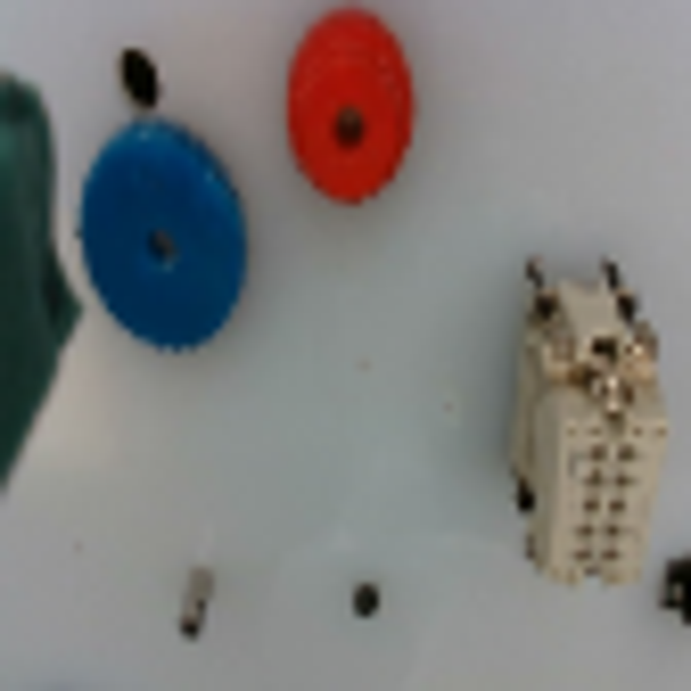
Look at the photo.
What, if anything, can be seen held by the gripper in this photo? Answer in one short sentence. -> Nothing can be seen held by a gripper.
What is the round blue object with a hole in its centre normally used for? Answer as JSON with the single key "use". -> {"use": "passing on rotation between shafts by meshing with other gears"}
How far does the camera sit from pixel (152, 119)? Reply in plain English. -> Somewhere near 31.3 cm.
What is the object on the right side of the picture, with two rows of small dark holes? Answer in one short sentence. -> It is a beige multi-pin electrical connector.
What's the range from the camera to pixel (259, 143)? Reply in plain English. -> 31.2 cm from the camera.
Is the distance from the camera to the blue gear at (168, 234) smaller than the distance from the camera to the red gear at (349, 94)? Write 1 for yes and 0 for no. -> 0
